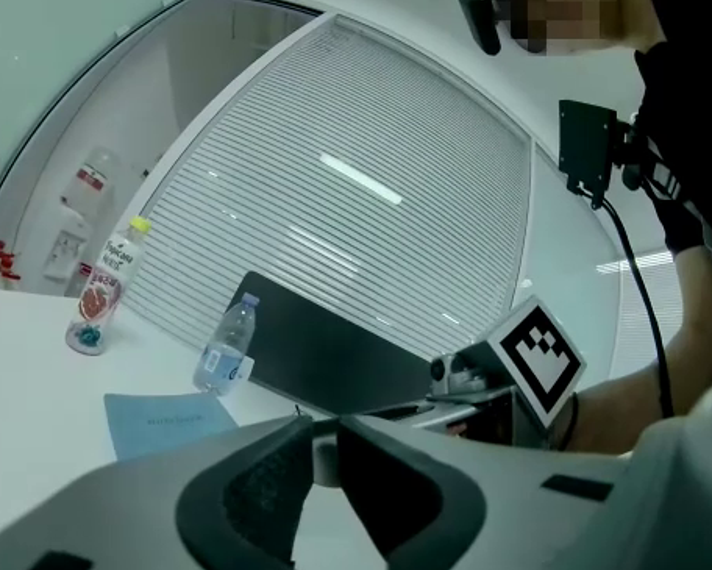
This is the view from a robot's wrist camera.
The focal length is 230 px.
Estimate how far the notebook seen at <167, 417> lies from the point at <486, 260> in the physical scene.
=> About 39.1 inches apart.
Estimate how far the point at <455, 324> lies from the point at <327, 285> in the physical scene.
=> About 17.7 inches apart.
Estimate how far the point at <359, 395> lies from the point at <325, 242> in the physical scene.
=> About 17.1 inches apart.
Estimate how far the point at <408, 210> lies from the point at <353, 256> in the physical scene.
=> About 10.2 inches apart.
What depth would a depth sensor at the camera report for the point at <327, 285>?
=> It's about 25.8 inches away.
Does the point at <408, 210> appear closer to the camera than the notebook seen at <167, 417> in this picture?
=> no
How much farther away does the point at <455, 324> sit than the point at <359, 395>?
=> Something like 7.4 inches.
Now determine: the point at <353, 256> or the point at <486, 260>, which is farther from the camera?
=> Looks like the point at <486, 260>.
